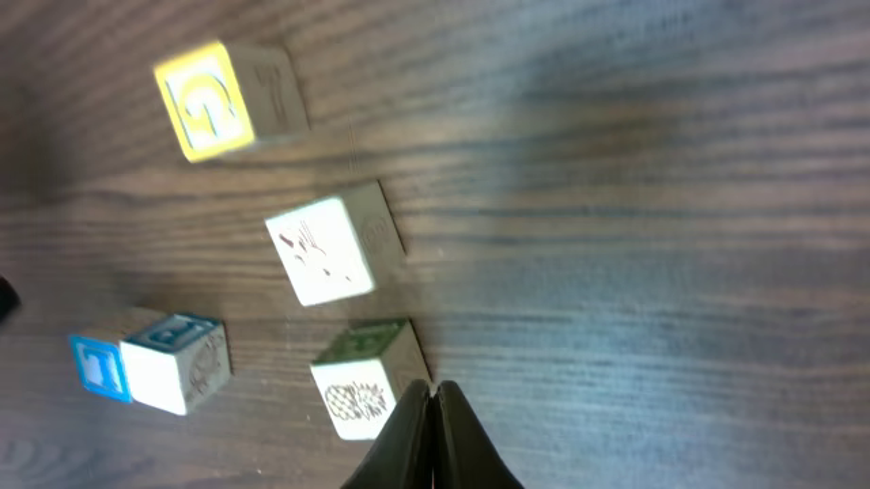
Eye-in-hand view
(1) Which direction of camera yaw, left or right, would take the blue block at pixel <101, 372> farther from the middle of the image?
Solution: Right.
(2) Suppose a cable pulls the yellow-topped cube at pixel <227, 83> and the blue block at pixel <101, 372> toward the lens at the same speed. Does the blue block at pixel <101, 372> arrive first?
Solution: No.
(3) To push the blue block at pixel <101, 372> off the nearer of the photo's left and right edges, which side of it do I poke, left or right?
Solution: Right.
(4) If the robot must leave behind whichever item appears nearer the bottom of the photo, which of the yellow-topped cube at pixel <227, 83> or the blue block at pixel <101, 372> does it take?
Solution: The yellow-topped cube.
